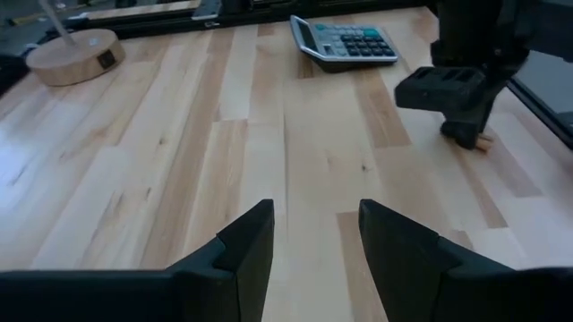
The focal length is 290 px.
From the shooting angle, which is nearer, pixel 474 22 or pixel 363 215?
pixel 363 215

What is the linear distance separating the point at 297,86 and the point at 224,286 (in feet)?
1.20

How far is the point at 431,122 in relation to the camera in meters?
0.32

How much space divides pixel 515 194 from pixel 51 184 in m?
0.45

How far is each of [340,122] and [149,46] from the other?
0.41 meters

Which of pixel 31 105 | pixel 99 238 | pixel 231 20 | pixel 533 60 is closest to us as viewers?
pixel 99 238

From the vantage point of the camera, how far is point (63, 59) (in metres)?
0.45

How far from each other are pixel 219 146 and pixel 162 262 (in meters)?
0.14

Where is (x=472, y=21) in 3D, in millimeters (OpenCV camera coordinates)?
(130, -102, 204)

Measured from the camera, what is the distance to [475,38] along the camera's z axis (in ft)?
0.69

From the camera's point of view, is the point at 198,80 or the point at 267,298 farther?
the point at 198,80

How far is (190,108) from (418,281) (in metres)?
0.37

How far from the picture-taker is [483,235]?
0.23 meters

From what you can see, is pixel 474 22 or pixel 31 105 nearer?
pixel 474 22

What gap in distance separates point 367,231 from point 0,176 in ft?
1.37

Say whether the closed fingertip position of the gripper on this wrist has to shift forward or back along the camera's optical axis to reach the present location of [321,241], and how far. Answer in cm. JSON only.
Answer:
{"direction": "forward", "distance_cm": 12.5}

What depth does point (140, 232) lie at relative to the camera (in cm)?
25.6

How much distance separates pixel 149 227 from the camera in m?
0.26

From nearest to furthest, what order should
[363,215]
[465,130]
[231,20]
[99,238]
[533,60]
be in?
[363,215]
[99,238]
[465,130]
[533,60]
[231,20]

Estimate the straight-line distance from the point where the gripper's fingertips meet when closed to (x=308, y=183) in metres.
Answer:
0.17

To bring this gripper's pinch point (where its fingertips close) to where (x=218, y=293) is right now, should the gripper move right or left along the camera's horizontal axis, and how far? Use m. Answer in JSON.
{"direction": "left", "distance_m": 0.022}

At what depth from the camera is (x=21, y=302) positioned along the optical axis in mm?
36

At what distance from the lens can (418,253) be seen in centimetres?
6.6

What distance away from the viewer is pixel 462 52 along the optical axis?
21.8 cm

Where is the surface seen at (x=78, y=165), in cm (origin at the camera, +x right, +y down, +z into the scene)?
(-23.8, 0.1, 32.5)

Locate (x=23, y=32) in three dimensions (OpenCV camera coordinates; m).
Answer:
(-0.524, -0.260, 0.568)

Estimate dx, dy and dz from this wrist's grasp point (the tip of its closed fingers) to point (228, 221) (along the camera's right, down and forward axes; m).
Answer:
(-0.063, 0.031, 0.146)
